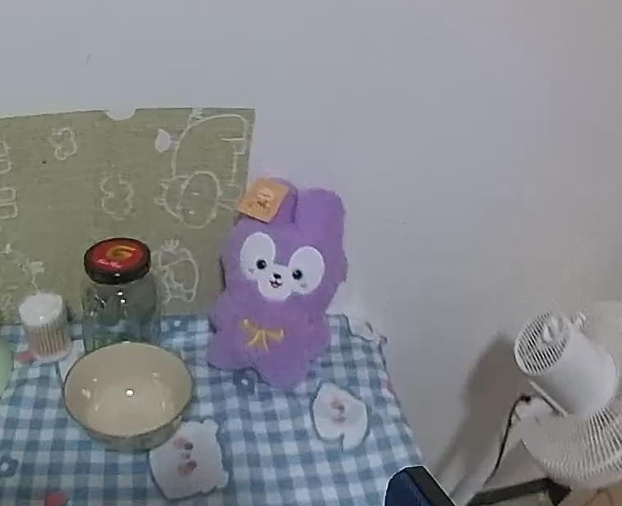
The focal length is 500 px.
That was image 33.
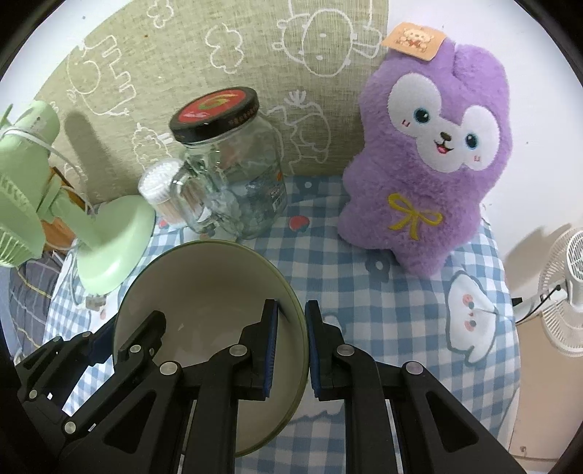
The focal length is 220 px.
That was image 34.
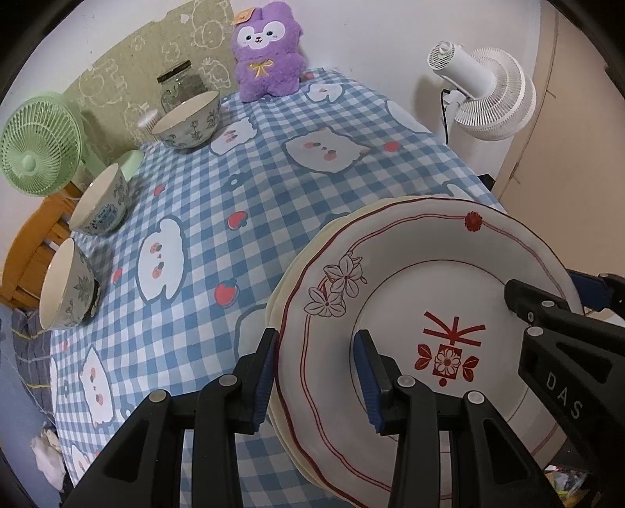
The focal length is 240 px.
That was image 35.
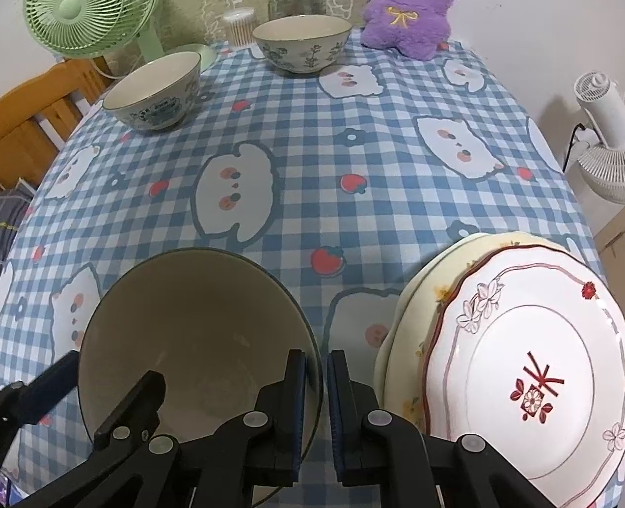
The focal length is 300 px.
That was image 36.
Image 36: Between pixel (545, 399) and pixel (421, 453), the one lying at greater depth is pixel (545, 399).
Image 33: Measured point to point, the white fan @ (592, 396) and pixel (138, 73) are 70.6 cm apart.
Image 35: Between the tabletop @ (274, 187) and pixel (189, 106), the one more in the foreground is the tabletop @ (274, 187).
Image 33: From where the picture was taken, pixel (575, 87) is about 59.7 cm away.
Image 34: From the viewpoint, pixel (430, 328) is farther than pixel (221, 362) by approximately 9.7 cm.
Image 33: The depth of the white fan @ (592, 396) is 62.7 cm.
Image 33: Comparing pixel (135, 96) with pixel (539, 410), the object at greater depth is pixel (539, 410).
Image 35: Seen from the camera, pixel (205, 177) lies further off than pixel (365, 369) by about 18.2 cm.
